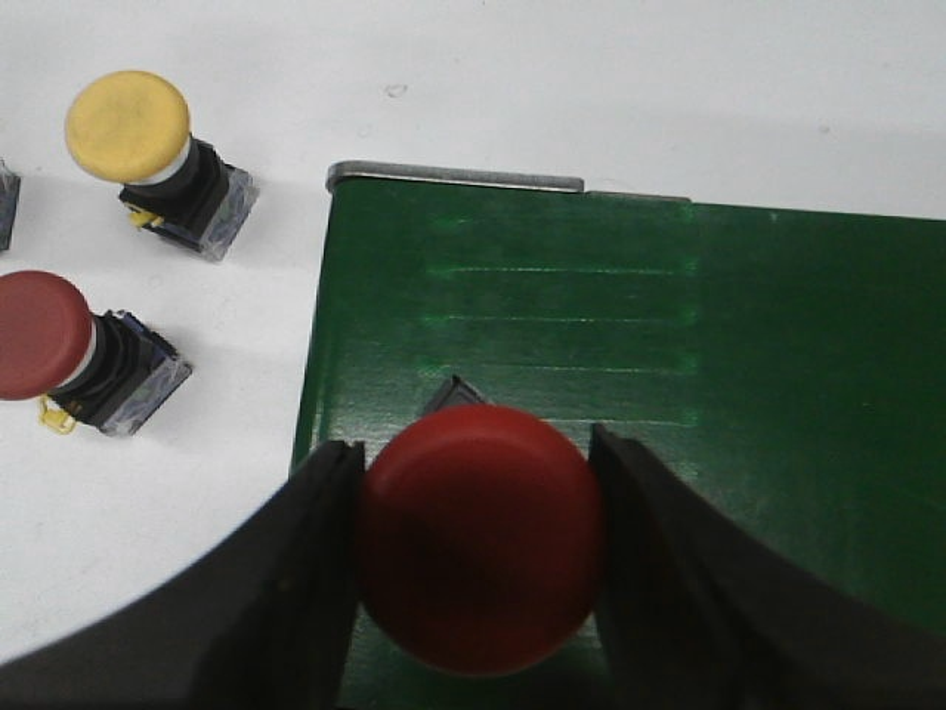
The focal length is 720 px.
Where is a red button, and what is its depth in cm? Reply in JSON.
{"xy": [45, 311], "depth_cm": 20.9}
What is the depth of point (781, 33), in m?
0.320
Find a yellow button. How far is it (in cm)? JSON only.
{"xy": [129, 119], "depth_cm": 22.6}
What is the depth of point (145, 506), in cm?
26.7
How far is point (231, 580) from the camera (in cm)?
7.6
